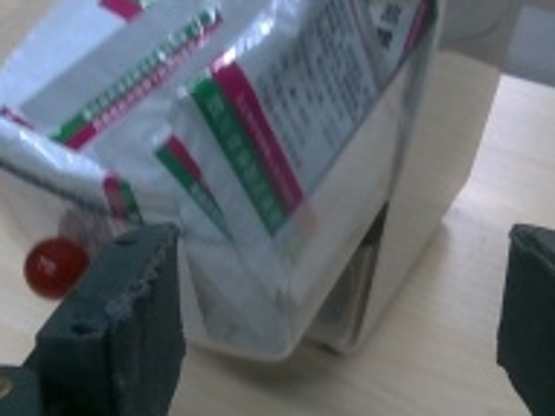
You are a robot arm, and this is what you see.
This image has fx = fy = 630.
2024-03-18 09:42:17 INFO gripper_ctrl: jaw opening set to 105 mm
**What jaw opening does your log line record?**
105 mm

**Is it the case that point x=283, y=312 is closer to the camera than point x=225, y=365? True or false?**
True

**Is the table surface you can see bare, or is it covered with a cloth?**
The visible table surface is bare.

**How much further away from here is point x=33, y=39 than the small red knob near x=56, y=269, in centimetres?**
3.2 centimetres

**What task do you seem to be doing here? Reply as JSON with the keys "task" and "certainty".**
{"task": "reaching towards a container on a table, perhaps to grasp it or something on it", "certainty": "low"}

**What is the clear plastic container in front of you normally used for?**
It is normally used for storing small items and keeping them together.

